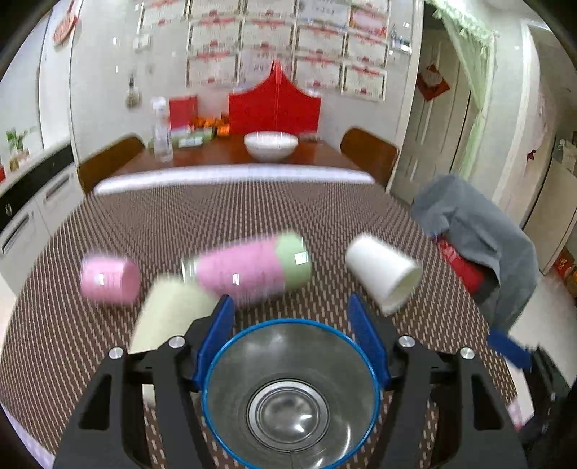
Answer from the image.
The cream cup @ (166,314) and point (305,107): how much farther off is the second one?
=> ~27.8 inches
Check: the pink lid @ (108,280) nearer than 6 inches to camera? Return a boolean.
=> false
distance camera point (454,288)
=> ~11.3 inches
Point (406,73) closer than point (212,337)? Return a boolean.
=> false
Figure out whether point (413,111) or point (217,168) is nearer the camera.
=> point (217,168)
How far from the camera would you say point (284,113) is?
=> ~33.7 inches
